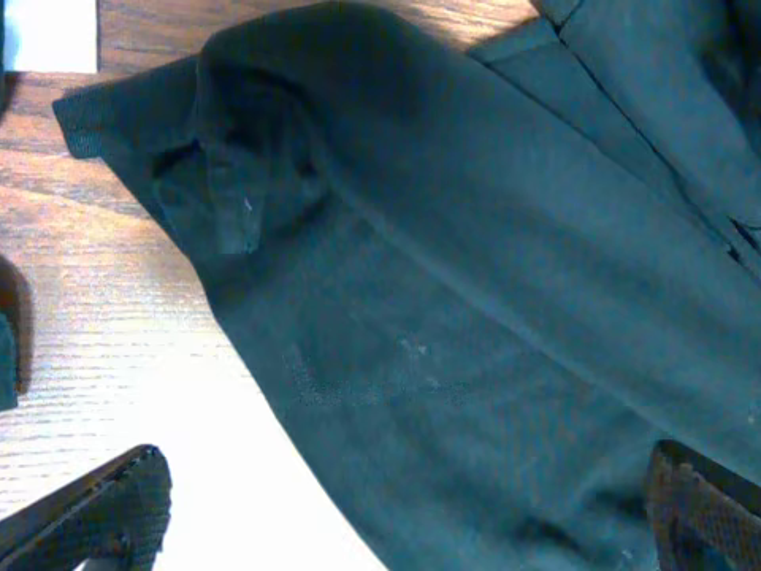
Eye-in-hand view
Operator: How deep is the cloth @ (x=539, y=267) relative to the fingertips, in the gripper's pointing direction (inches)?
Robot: 5.6 inches.
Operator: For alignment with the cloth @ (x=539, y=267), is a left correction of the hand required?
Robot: No.
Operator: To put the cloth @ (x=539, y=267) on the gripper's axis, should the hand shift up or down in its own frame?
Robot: Down.
